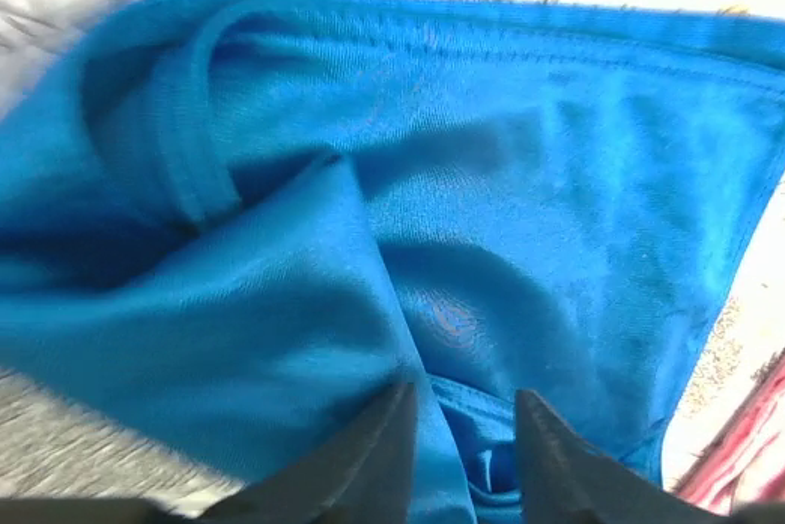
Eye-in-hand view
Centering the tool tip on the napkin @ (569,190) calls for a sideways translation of 1.2 inches right.
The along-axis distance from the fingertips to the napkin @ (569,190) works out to 2.1 inches.
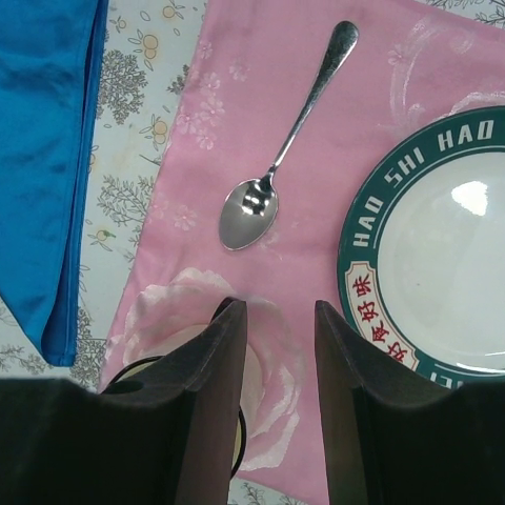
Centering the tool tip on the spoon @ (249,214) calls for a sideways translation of 0.9 inches left.
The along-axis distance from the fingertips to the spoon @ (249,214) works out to 4.9 inches.
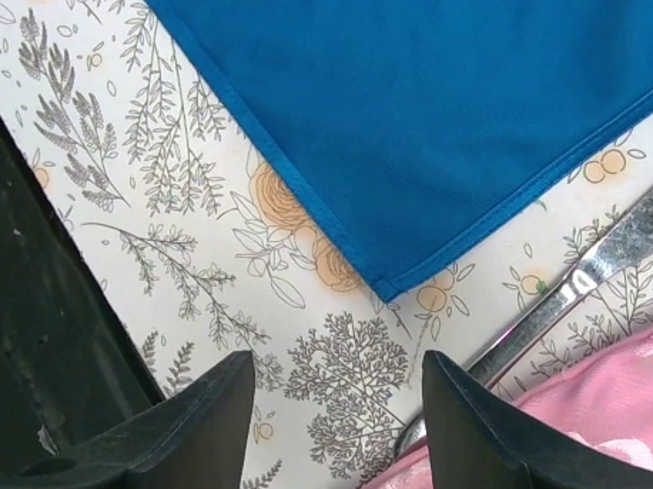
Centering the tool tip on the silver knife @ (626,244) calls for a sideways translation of 4.5 inches right.
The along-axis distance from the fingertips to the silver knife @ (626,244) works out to 3.0 inches.
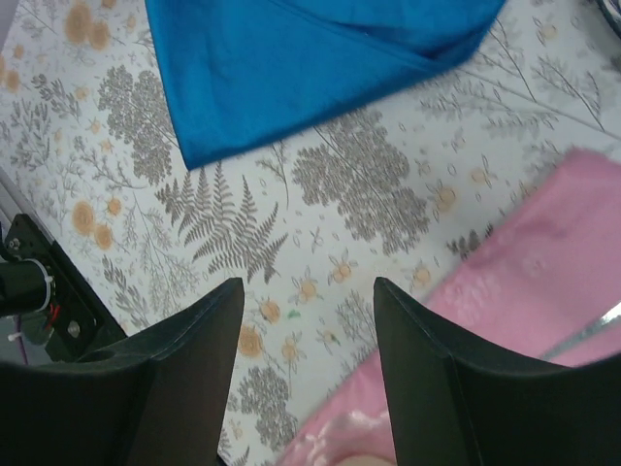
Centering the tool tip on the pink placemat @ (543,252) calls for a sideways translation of 5.8 inches right.
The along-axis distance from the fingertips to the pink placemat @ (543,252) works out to 2.6 inches.
